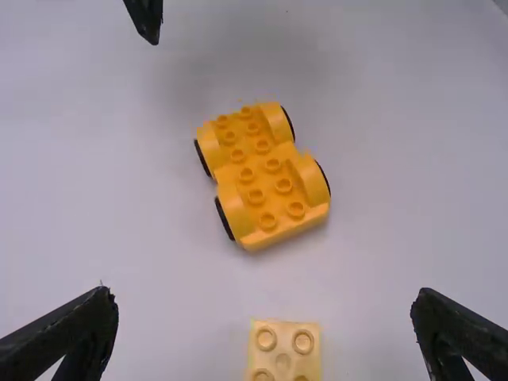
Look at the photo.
The end effector points straight at the block at 284,349 after shifting 1.0 cm to the right and 4.8 cm down.
